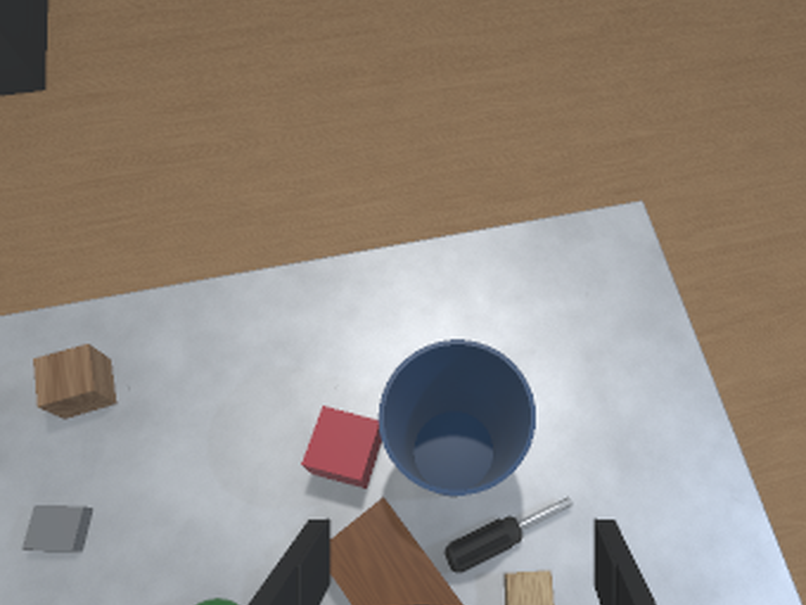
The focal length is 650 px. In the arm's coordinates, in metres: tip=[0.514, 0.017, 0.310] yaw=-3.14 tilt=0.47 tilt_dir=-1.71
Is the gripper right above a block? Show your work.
Block: at (385, 565)
Spot straight below the gripper: (445, 578)
Error right in the image ~ -0.038 m
Error up in the image ~ 0.006 m
Image right, in the arm's axes = (cos(yaw), sin(yaw)) = (cos(-3.14), sin(-3.14)) = (-1.000, -0.002)
Image up, in the arm's axes = (-sin(yaw), cos(yaw)) = (0.002, -1.000)
Move = error right * image right + error up * image up = -0.038 * (-1.000, -0.002) + 0.006 * (0.002, -1.000) = (0.038, -0.006) m
Target = tip + move = (0.514, 0.017) + (0.038, -0.006) = (0.552, 0.011) m
Length of the move = sqrt(0.038**2 + (-0.006)**2) = 0.038 m
Lined up (within 0.02 m)? 0.038 >= 0.02, so no
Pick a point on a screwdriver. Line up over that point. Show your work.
Screwdriver: at (496, 537)
Spot straight below the gripper: (445, 578)
Error right in the image ~ 0.034 m
Error up in the image ~ 0.025 m
Image right, in the arm's axes = (cos(yaw), sin(yaw)) = (cos(-3.14), sin(-3.14)) = (-1.000, -0.002)
Image up, in the arm's axes = (-sin(yaw), cos(yaw)) = (0.002, -1.000)
Move = error right * image right + error up * image up = 0.034 * (-1.000, -0.002) + 0.025 * (0.002, -1.000) = (-0.034, -0.025) m
Target = tip + move = (0.514, 0.017) + (-0.034, -0.025) = (0.480, -0.008) m
Length of the move = sqrt((-0.034)**2 + (-0.025)**2) = 0.042 m
Lined up before the move (within 0.02 m)? 0.042 >= 0.02, so no
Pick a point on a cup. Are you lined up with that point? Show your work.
Cup: at (456, 418)
Spot straight below the gripper: (445, 578)
Error right in the image ~ 0.005 m
Error up in the image ~ 0.109 m
Image right, in the arm's axes = (cos(yaw), sin(yaw)) = (cos(-3.14), sin(-3.14)) = (-1.000, -0.002)
Image up, in the arm's axes = (-sin(yaw), cos(yaw)) = (0.002, -1.000)
Move = error right * image right + error up * image up = 0.005 * (-1.000, -0.002) + 0.109 * (0.002, -1.000) = (-0.005, -0.109) m
Target = tip + move = (0.514, 0.017) + (-0.005, -0.109) = (0.509, -0.092) m
Length of the move = sqrt((-0.005)**2 + (-0.109)**2) = 0.109 m
Lined up (within 0.02 m)? 0.109 >= 0.02, so no
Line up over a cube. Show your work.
Cube: at (342, 447)
Spot straight below the gripper: (445, 578)
Error right in the image ~ -0.072 m
Error up in the image ~ 0.079 m
Image right, in the arm's axes = (cos(yaw), sin(yaw)) = (cos(-3.14), sin(-3.14)) = (-1.000, -0.002)
Image up, in the arm's axes = (-sin(yaw), cos(yaw)) = (0.002, -1.000)
Move = error right * image right + error up * image up = -0.072 * (-1.000, -0.002) + 0.079 * (0.002, -1.000) = (0.072, -0.079) m
Target = tip + move = (0.514, 0.017) + (0.072, -0.079) = (0.586, -0.062) m
Length of the move = sqrt(0.072**2 + (-0.079)**2) = 0.107 m
Lined up before the move (within 0.02 m)? 0.107 >= 0.02, so no
